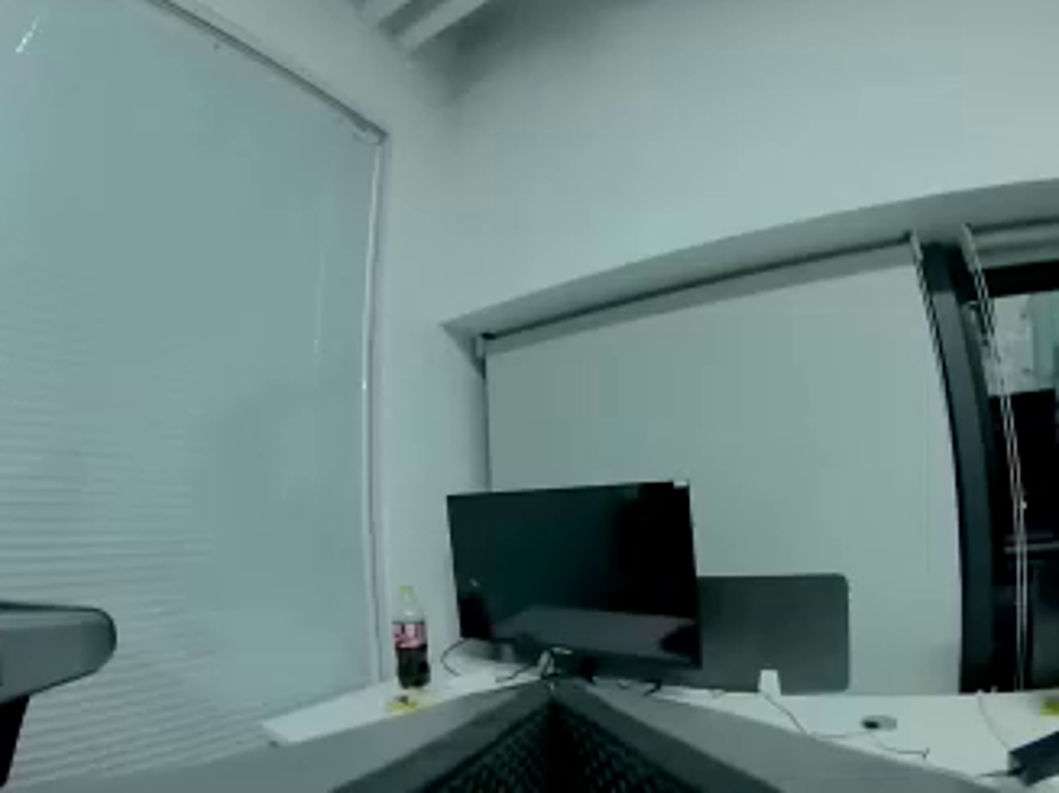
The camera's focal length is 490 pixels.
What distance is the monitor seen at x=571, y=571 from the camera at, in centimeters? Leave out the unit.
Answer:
103.5
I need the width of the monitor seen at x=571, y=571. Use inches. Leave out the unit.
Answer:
14.6
